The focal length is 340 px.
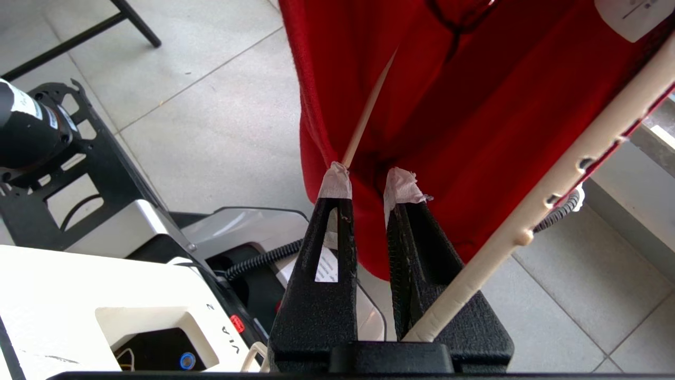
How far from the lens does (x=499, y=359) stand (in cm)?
6.8

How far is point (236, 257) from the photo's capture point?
599mm

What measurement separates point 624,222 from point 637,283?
13.9cm

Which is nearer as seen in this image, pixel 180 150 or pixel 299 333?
pixel 299 333

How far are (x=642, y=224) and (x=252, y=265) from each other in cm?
84.5

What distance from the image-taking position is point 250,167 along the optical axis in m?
0.94

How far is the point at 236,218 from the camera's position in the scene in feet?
2.06

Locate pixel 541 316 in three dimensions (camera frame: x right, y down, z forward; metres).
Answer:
(0.460, 0.289, 0.771)

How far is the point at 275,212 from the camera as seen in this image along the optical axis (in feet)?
2.06

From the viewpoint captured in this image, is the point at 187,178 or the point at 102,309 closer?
the point at 102,309

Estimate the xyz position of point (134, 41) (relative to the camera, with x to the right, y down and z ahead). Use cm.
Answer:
(-67.7, -48.6, 111.1)

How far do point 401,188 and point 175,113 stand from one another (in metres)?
1.06

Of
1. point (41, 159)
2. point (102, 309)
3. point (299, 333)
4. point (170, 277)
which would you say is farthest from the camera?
point (41, 159)

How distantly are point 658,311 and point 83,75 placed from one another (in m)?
1.70

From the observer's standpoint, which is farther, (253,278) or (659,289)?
(659,289)

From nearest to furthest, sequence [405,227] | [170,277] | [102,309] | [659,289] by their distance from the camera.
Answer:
[405,227], [102,309], [170,277], [659,289]

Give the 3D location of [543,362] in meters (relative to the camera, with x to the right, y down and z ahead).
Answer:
(0.447, 0.379, 0.741)

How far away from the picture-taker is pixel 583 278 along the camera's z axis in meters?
0.79

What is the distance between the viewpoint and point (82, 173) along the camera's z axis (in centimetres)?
42.1

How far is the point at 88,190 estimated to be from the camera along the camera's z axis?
1.401 ft

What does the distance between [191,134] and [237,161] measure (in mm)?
171

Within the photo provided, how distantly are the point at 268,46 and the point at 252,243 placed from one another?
0.72 m

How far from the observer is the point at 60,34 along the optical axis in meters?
1.14
